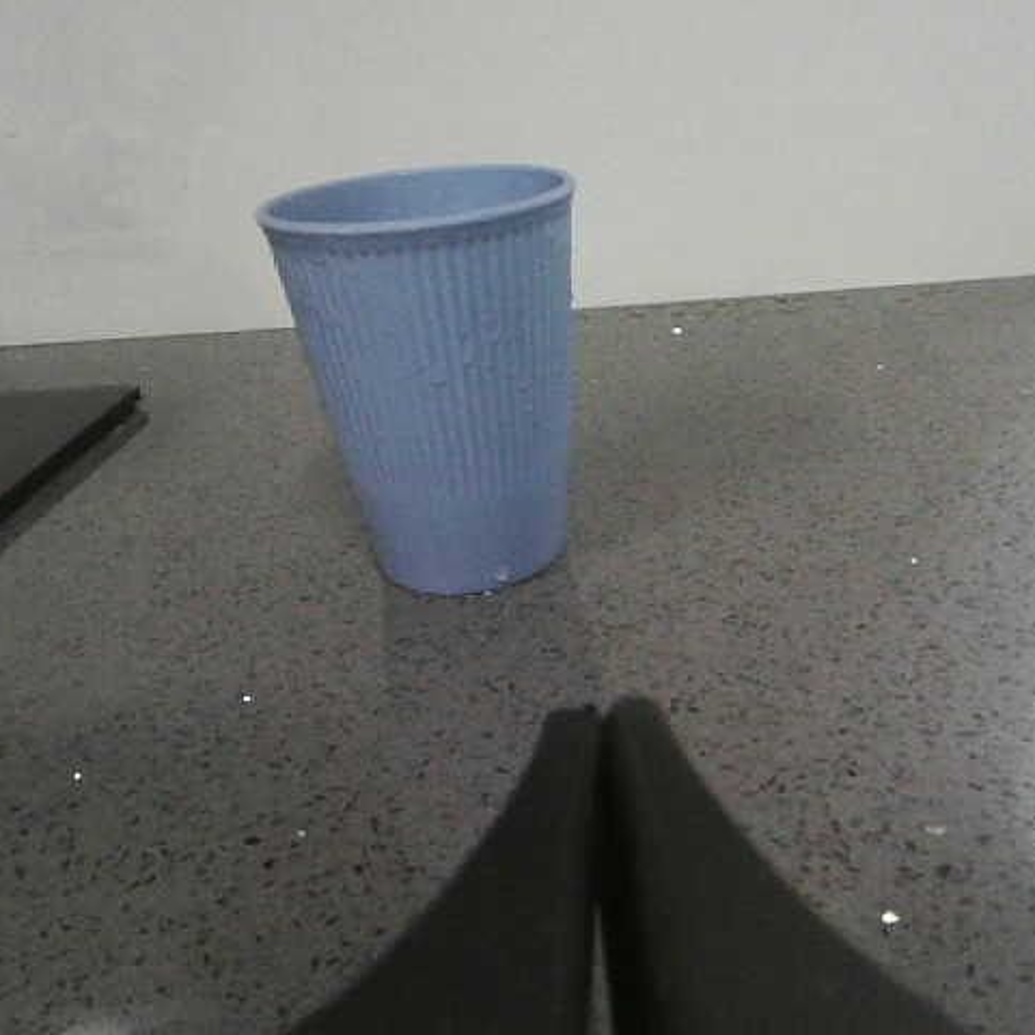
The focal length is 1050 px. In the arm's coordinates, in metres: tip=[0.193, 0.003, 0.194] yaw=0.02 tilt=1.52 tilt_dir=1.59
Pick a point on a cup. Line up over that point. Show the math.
Cup: at (440, 378)
Spot straight below the gripper: below the image
Gap right in the image: about -0.039 m
Gap up in the image: about 0.157 m
Image right, in the arm's axes = (cos(yaw), sin(yaw)) = (cos(0.02), sin(0.02)) = (1.000, 0.020)
Image up, in the arm's axes = (-sin(yaw), cos(yaw)) = (-0.020, 1.000)
Move = gap right * image right + gap up * image up = -0.039 * (1.000, 0.020) + 0.157 * (-0.020, 1.000) = (-0.042, 0.156) m
Goal = tip + move = (0.193, 0.003) + (-0.042, 0.156) = (0.151, 0.159) m
Length of the move = sqrt((-0.042)^2 + 0.156^2) = 0.162 m
Lined up before the move (within 0.02 m)? 0.162 >= 0.02, so no
